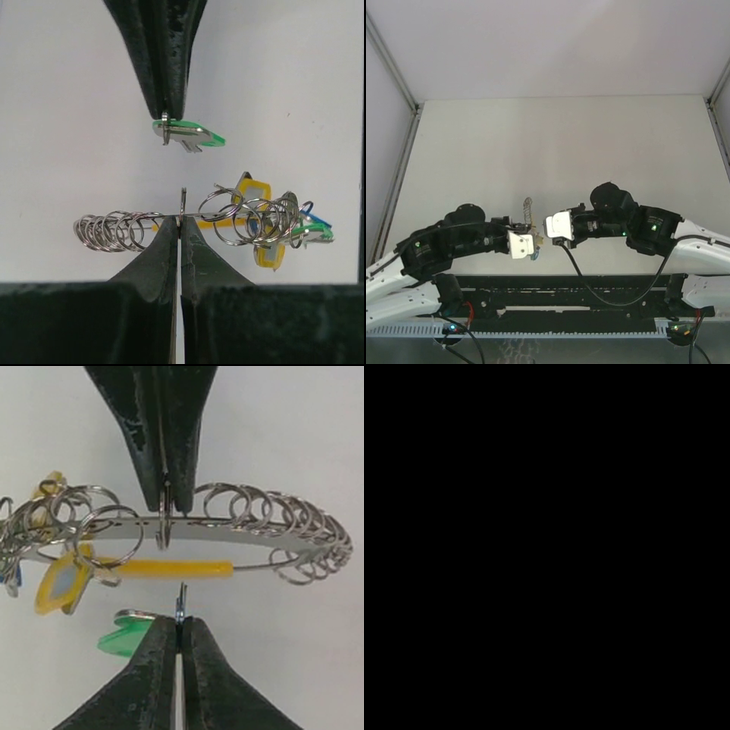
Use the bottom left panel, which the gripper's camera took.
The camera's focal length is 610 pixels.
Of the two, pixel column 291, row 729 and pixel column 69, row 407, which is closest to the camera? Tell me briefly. Pixel column 291, row 729, I think.
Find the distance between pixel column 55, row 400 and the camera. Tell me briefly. 40.6 cm.
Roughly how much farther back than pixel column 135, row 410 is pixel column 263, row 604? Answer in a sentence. The gap is 30.6 cm.
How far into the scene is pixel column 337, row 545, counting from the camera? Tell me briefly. Looks like 21.8 cm.
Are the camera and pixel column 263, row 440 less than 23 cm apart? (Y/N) N
